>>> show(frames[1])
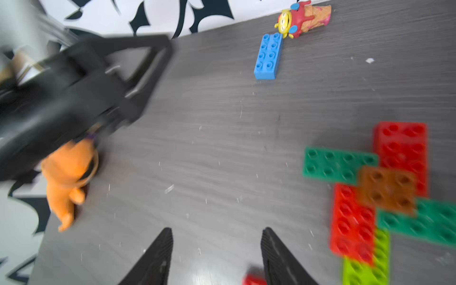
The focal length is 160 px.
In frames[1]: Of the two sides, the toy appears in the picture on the right.
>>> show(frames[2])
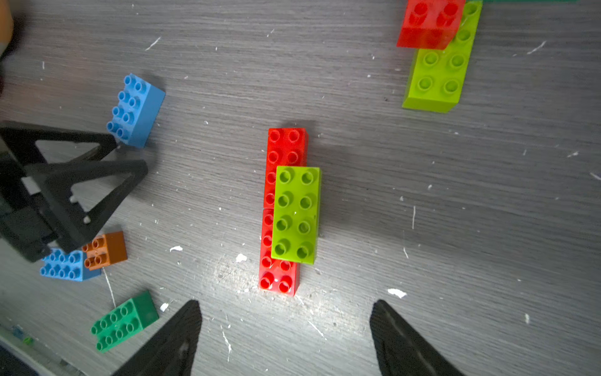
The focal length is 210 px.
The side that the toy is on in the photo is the left.
